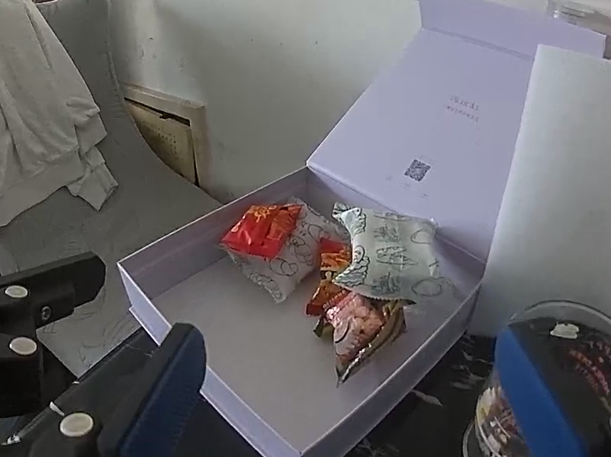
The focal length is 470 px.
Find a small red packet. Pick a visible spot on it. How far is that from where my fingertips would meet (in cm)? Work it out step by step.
Where the fingertips would meet: at (353, 331), depth ≈ 12.9 cm
Small red packet: at (267, 225), depth ≈ 39.7 cm
Ahead = object depth − fingertip depth = 39.7 − 12.9 = 26.8 cm
Right of the fingertips ≈ -7.2 cm
Down from the fingertips ≈ -1.6 cm
Straight-line distance = √(ahead² + right² + down²) = √(26.8² + (-7.2)² + (-1.6)²) = 27.8 cm
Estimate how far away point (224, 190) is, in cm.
105.5
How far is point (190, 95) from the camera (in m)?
0.962
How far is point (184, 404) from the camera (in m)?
0.092
